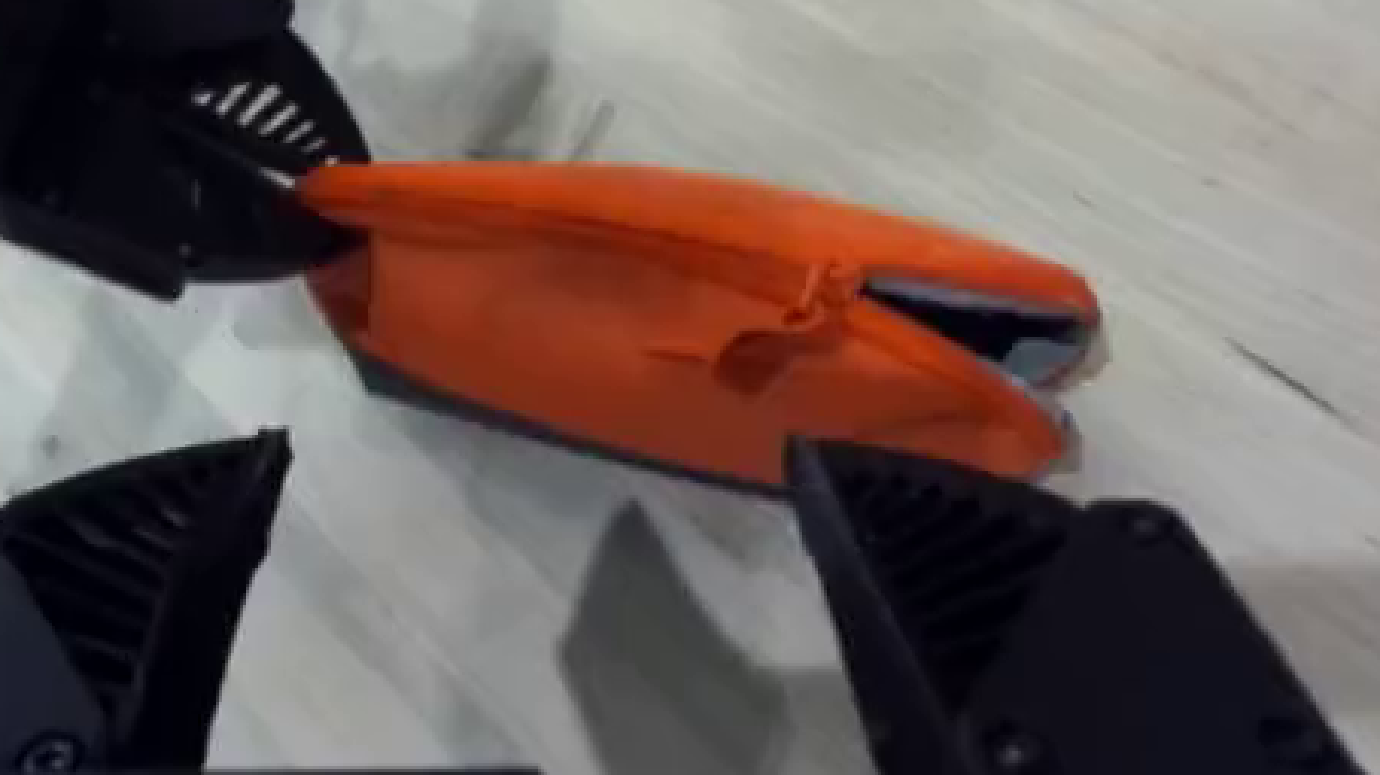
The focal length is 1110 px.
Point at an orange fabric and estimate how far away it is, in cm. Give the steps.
Pixel: (624, 302)
Endpoints: (370, 246), (1025, 395)
Size in pixels = sqrt((1025 - 370)**2 + (395 - 246)**2) = 672 px
Actual size ~ 18.1 cm
Distance = focal length * actual size / size in pixels = 1110 * 18.1 / 672 = 29.9 cm
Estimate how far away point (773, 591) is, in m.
0.34
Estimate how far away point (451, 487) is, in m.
0.39
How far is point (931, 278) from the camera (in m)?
0.26
